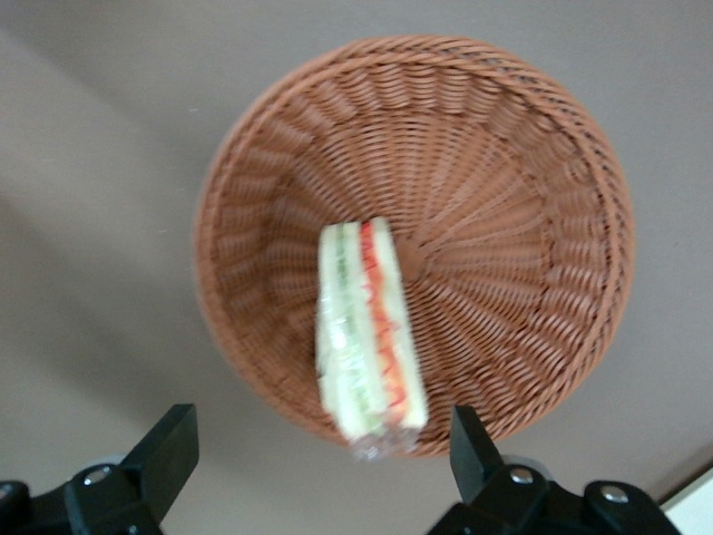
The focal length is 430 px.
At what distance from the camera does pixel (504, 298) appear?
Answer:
~0.334 m
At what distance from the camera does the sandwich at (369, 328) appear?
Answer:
~0.267 m
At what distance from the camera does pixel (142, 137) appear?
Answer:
~0.333 m
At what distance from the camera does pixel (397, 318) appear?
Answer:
~0.272 m
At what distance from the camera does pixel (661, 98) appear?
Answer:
~0.298 m
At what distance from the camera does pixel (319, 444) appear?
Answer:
~0.402 m
